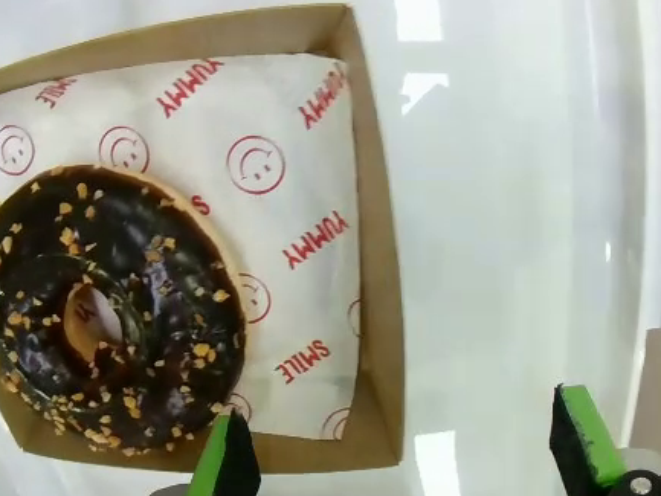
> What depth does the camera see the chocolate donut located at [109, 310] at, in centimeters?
Approx. 16.5 cm.
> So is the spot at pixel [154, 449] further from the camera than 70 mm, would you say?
Yes.
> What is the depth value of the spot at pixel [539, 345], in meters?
Approx. 0.176 m.
